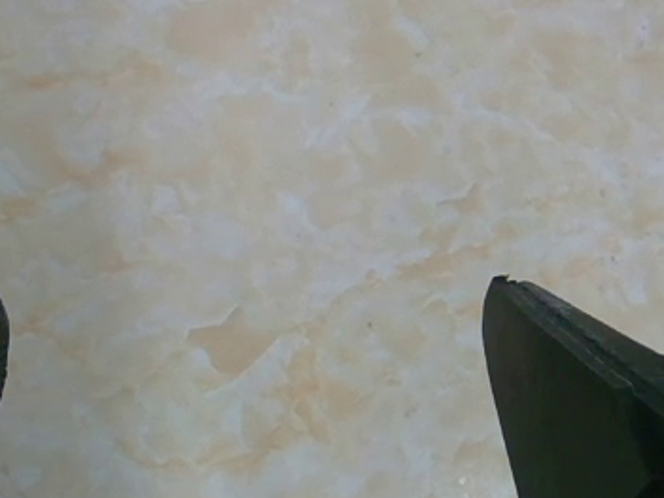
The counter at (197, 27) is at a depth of 44.5 centimetres.
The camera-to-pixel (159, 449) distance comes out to 36.7 centimetres.
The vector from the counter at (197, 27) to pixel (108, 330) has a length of 17.7 centimetres.
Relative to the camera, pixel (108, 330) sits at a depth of 37.8 centimetres.
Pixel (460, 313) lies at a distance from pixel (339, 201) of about 8.3 centimetres.
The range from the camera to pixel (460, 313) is 42.3 centimetres.
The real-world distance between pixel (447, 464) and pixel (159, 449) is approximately 13.4 centimetres.
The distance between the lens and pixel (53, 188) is 39.5 centimetres.
